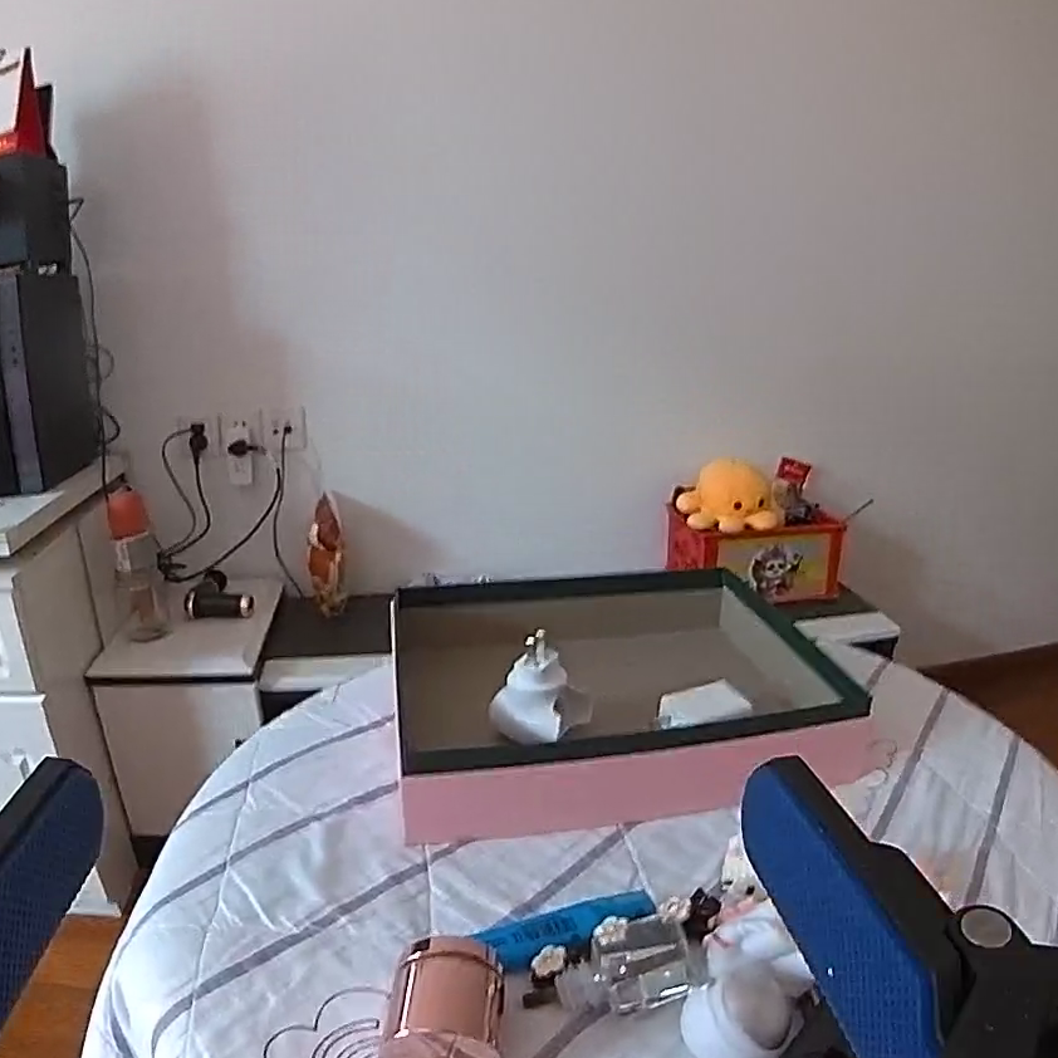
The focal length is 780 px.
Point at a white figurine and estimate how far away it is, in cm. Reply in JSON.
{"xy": [534, 708], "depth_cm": 45.9}
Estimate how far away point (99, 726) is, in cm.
123.9
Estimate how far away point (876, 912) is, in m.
0.068
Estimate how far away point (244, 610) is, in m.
1.375
